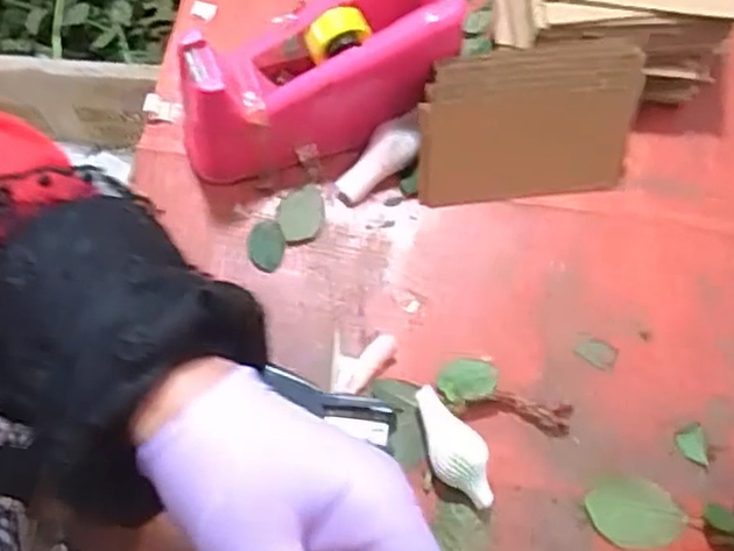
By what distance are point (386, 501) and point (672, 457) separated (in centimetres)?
33.1

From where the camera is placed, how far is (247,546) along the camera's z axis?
9.36 inches

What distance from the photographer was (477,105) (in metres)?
0.53

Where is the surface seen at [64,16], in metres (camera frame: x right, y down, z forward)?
(-0.480, -0.407, 1.254)

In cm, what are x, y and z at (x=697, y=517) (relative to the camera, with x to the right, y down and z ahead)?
(21.6, 15.9, 49.9)

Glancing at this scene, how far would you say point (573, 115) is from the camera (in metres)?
0.54

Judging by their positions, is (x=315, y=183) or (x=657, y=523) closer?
(x=657, y=523)

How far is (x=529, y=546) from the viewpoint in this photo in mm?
492

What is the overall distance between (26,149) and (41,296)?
0.09m

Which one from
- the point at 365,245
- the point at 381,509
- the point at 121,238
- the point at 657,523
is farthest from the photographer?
the point at 365,245

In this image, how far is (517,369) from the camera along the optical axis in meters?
0.53

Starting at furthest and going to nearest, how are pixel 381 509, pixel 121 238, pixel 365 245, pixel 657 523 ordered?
pixel 365 245
pixel 657 523
pixel 121 238
pixel 381 509

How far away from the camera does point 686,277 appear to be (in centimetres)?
56.0

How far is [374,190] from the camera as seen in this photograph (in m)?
0.58

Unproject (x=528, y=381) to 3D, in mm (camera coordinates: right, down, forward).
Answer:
(111, 74, 532)

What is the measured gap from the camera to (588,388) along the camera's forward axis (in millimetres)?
530

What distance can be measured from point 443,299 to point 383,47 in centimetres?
17.4

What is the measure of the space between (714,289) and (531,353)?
0.466ft

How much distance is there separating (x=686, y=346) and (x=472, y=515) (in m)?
0.19

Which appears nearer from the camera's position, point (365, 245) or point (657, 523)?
point (657, 523)

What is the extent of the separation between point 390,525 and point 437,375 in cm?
28.3

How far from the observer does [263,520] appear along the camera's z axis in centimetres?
24.0

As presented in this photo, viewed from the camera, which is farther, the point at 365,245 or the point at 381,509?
the point at 365,245
